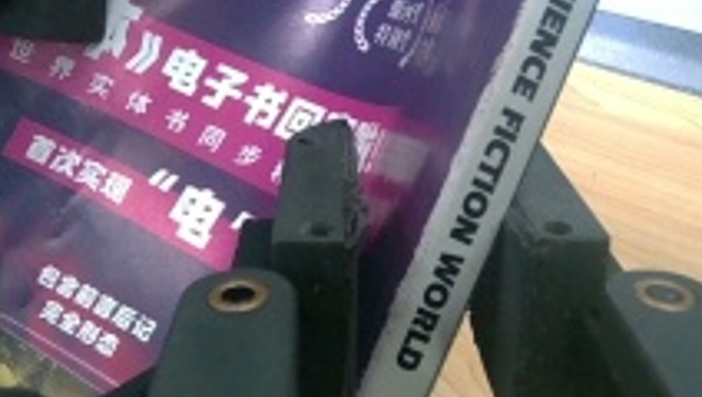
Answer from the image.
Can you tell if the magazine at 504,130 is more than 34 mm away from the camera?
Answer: yes
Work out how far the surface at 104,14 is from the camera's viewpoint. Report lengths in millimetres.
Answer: Roughly 149 mm.
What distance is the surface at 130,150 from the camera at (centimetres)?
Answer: Somewhere near 15.7 cm.
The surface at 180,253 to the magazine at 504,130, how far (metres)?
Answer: Around 0.108 m, point to point.
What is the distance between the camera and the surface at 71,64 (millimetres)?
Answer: Looks like 153 mm.
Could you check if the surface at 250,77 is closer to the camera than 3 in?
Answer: no
